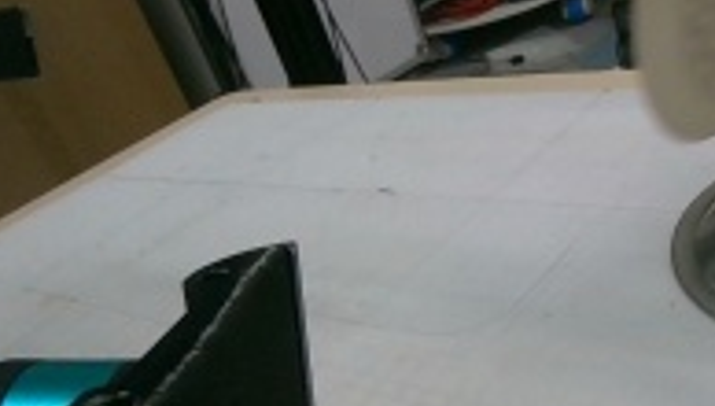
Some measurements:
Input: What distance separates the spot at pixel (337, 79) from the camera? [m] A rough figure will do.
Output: Maybe 1.68 meters.
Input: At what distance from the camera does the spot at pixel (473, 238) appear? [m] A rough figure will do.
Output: Roughly 0.36 meters.
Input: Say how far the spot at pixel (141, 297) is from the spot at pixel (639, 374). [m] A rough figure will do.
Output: That's roughly 0.28 meters.
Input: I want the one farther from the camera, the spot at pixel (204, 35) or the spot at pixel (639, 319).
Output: The spot at pixel (204, 35).
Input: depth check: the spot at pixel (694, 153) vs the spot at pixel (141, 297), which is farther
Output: My answer is the spot at pixel (141, 297).
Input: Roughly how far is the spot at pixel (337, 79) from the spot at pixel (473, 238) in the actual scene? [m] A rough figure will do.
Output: Straight line: 1.34 meters.
